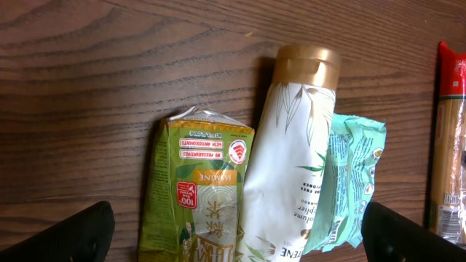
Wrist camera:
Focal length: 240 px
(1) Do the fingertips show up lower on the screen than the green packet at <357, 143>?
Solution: Yes.
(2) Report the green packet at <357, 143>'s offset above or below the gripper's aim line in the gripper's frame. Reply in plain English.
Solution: It's 2.7 cm down.
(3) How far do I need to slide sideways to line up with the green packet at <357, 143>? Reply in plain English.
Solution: Looks like 10.8 cm to the right.
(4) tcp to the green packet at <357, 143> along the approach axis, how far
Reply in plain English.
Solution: I'd say 11.0 cm.
